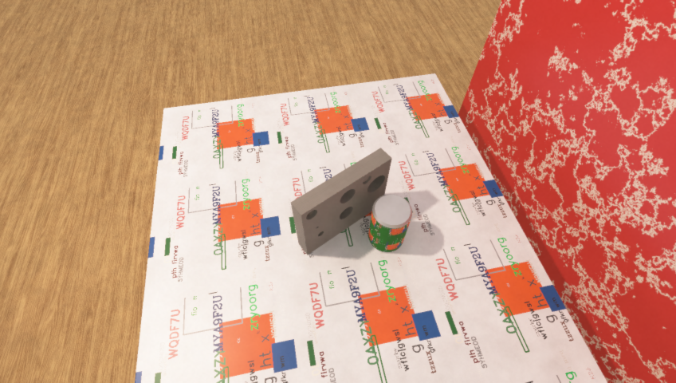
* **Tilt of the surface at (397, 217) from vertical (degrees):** 90
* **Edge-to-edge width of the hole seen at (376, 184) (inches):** 1.8
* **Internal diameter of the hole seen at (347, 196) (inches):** 1.4
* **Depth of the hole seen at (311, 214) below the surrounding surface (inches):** 0.3
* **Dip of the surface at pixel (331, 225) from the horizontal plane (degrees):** 90
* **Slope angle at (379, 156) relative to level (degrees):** 0
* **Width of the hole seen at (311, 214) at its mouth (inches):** 0.9
